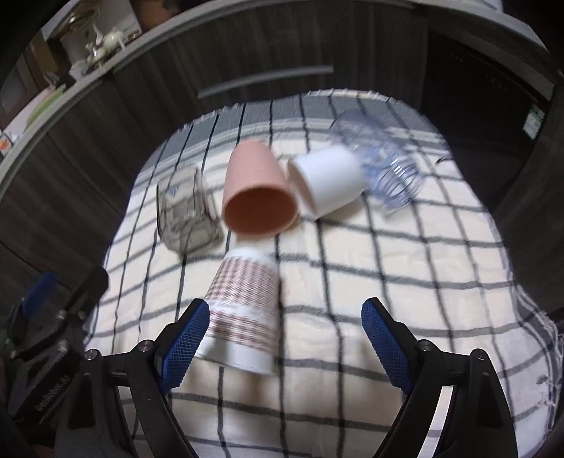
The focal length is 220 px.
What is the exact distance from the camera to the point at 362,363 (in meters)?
0.154

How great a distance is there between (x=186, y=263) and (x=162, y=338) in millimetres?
178

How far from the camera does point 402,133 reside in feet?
0.943

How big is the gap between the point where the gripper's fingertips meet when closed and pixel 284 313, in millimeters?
65

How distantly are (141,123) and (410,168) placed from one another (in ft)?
3.920

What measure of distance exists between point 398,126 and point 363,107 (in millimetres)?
84

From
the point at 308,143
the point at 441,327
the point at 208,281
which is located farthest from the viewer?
the point at 308,143

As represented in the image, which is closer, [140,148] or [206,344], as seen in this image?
[206,344]

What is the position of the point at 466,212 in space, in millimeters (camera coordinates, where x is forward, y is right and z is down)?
(200, 228, -37)

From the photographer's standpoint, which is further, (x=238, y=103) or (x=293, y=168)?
(x=238, y=103)

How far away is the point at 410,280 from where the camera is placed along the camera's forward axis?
0.594 ft

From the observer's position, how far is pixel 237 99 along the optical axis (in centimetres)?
77.9

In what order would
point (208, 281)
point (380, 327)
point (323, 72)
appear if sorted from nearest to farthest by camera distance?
point (380, 327), point (208, 281), point (323, 72)

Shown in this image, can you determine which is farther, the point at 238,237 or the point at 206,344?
the point at 238,237

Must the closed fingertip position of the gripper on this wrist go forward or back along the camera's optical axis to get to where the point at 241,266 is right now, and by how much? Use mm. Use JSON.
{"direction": "forward", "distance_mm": 37}

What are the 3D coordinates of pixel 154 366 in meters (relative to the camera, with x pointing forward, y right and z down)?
(0.059, -0.048, 0.046)

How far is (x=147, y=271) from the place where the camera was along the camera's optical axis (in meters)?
0.242

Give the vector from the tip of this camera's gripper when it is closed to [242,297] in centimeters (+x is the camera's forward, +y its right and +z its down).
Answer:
(1.8, -3.1, 0.2)

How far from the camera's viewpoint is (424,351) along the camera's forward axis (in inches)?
2.47

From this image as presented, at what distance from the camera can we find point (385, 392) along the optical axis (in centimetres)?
13.6

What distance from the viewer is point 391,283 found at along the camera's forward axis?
0.604ft

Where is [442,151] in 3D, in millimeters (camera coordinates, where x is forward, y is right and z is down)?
(255, 251, -146)

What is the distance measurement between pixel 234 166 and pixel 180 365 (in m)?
0.192

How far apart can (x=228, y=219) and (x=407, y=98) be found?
1006 mm

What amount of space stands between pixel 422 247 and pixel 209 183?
28.9 cm

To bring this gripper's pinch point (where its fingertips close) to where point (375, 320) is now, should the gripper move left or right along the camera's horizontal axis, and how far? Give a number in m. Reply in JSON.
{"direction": "right", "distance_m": 0.042}

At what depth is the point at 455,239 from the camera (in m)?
0.188
